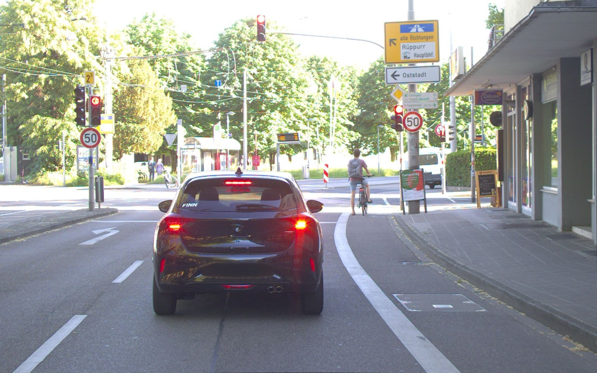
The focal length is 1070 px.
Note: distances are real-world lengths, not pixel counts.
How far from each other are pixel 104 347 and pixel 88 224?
16.7m

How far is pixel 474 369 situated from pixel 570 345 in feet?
5.01

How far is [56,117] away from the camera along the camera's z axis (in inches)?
2837

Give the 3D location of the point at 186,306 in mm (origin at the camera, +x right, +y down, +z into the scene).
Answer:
(-1076, 1203, 10390)

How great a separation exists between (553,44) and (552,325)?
728 centimetres

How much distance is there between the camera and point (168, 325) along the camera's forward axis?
401 inches

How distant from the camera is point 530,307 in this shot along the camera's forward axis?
11.0 metres

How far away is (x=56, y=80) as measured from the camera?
232ft

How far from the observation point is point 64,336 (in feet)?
31.1

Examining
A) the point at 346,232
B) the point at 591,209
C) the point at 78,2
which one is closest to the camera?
the point at 591,209

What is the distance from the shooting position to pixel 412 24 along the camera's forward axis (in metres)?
29.8

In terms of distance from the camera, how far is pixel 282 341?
30.8 feet

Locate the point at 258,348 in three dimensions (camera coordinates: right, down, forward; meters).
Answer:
(-0.32, 1.40, 9.03)

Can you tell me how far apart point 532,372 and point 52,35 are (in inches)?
2537

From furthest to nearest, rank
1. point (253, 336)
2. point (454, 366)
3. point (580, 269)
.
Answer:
point (580, 269) > point (253, 336) > point (454, 366)

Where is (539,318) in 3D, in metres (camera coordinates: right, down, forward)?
(2.42, 1.34, 10.61)

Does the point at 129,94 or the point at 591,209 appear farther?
the point at 129,94

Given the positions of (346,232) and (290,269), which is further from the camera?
(346,232)

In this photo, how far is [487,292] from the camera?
518 inches

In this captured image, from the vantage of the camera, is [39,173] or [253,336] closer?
[253,336]

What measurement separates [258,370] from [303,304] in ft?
7.63

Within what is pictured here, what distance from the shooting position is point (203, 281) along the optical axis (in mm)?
9856

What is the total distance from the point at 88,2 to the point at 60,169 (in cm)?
1155
